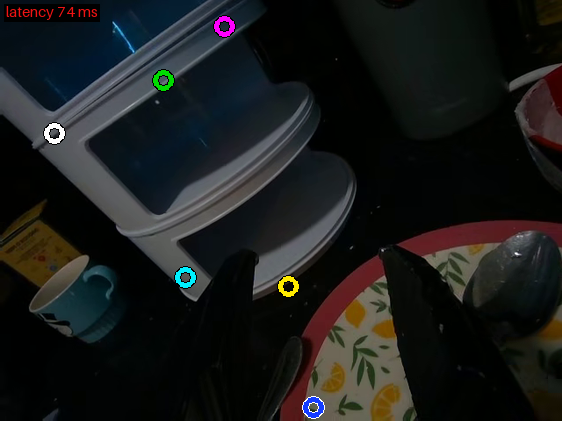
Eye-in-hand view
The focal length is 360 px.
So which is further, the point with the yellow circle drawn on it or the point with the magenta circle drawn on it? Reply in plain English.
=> The point with the yellow circle drawn on it, by depth.
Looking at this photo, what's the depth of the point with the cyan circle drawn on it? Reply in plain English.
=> 33.0 centimetres.
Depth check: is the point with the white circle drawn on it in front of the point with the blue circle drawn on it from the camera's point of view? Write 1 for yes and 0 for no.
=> 0
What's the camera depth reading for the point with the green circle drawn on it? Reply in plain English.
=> Close to 23.5 centimetres.
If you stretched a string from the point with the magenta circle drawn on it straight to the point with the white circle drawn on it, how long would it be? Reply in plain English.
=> The distance is about 14.0 centimetres.
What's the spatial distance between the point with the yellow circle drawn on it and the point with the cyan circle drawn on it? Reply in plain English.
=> Somewhere around 9.6 centimetres.
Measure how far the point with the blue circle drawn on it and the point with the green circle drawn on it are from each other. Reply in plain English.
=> About 22.7 centimetres apart.
